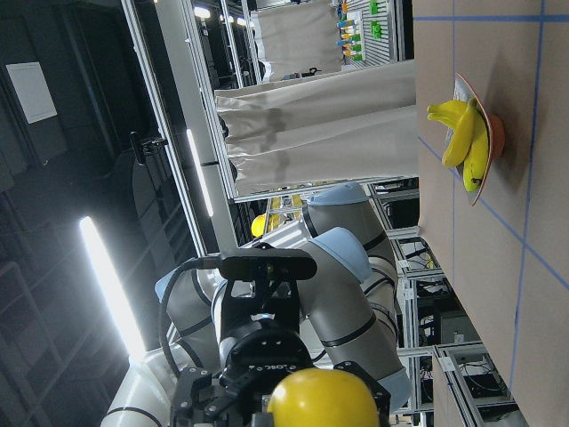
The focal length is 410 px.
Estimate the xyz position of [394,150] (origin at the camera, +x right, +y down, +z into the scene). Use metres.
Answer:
(0.524, -0.293, 1.964)

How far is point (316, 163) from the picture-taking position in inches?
81.68

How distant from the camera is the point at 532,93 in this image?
26.96 inches

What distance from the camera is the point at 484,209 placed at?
0.983 meters

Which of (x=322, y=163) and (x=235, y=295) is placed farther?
(x=322, y=163)

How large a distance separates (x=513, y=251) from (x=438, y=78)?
22.37 inches

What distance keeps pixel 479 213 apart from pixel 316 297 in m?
0.748

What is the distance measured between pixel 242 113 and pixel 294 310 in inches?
68.85

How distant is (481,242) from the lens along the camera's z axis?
3.377 ft

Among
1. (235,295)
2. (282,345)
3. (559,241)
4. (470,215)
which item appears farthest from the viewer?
(470,215)

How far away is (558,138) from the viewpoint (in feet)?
2.071

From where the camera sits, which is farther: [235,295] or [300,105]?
[300,105]

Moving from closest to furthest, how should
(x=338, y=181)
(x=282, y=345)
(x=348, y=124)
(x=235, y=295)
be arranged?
(x=282, y=345) < (x=235, y=295) < (x=348, y=124) < (x=338, y=181)

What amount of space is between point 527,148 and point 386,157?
126.5 centimetres

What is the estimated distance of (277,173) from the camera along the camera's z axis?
2.129 m

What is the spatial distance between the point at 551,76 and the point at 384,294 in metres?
0.420

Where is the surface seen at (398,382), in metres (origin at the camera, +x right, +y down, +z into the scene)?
(0.120, 0.179, 0.431)

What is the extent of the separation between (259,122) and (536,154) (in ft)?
4.864

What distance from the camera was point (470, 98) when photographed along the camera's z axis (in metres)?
0.828

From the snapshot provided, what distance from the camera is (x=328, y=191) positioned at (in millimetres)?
726

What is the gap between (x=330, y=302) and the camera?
421mm

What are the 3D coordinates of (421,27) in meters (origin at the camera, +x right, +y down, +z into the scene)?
(0.425, -0.574, 1.271)

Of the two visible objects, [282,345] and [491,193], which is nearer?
[282,345]
